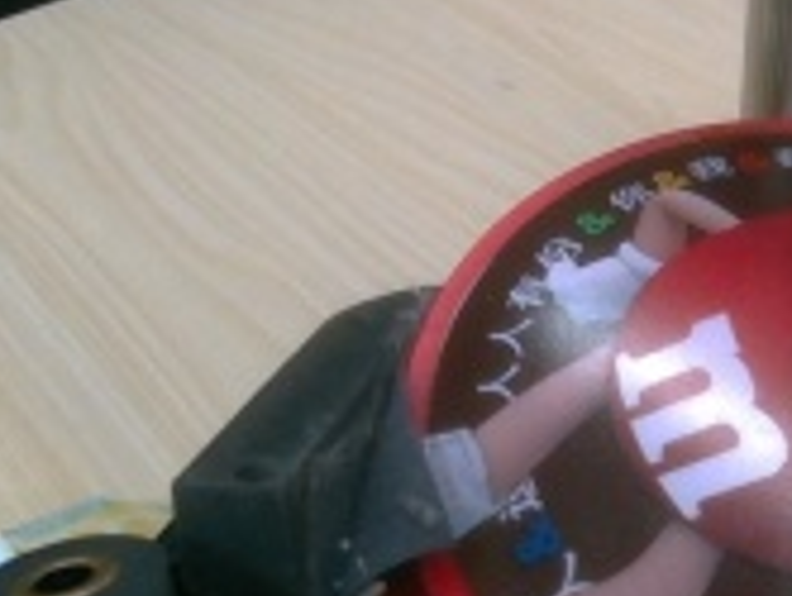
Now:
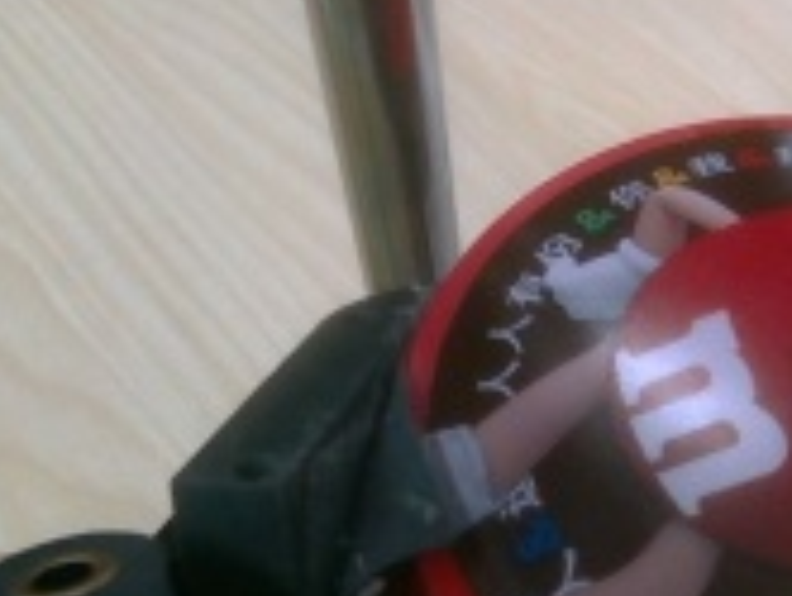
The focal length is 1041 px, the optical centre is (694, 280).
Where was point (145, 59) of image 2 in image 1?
[341, 114]
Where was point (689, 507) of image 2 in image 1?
moved
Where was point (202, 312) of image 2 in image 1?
hidden
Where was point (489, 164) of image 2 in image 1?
hidden
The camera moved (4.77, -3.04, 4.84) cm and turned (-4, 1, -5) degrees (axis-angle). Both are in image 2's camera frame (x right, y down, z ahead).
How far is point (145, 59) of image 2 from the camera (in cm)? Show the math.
In image 1: (341, 114)
Lens distortion: small
With the camera's turn undone = (341, 114) rotated by (4, -1, 5) degrees = (335, 6)
Parallax in x = 335 − 145 = 190 px
Pixels from centre = 335 − 694 = -359 px
Depth = (focal length × move right − pixels from centre × move ahead) ÷ parallax = (1041 × 4.77 − (-359) × 4.84) ÷ 190 = (4965.57 − (-1737.56)) ÷ 190 = 6703.13 ÷ 190 = 35.3 cm
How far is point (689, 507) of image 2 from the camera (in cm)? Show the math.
In image 1: it moved, so can't triangulate
Depth ≈ 7.3 cm
